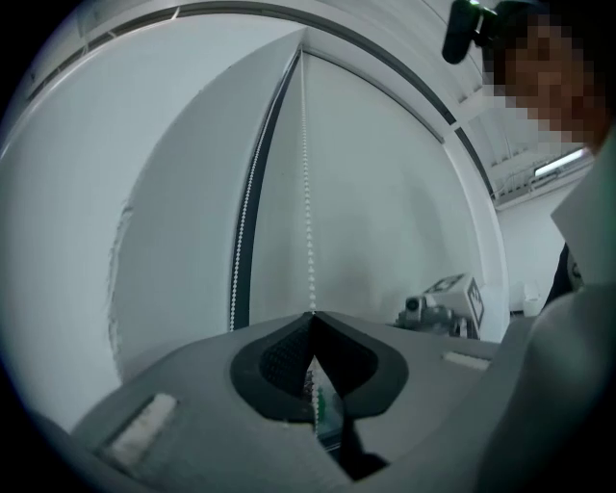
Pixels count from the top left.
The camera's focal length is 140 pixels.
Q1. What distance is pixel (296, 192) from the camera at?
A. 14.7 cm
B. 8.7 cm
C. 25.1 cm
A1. C.

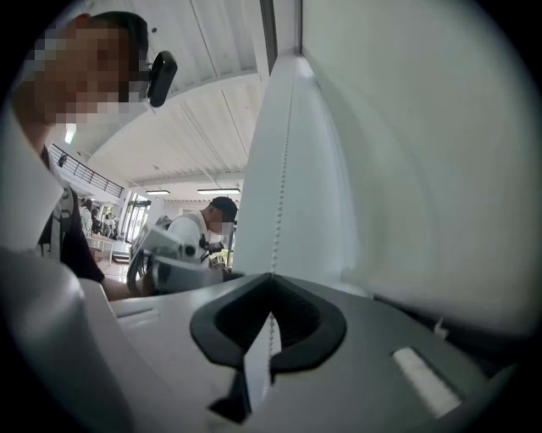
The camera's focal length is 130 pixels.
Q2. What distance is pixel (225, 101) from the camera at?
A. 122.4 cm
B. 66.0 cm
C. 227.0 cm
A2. A.

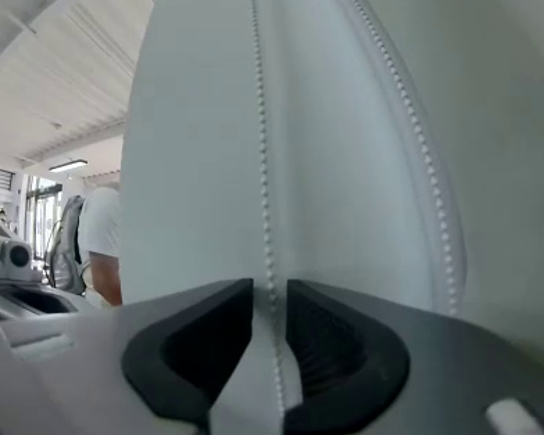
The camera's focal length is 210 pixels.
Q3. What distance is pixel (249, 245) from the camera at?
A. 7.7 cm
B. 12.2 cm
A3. B.

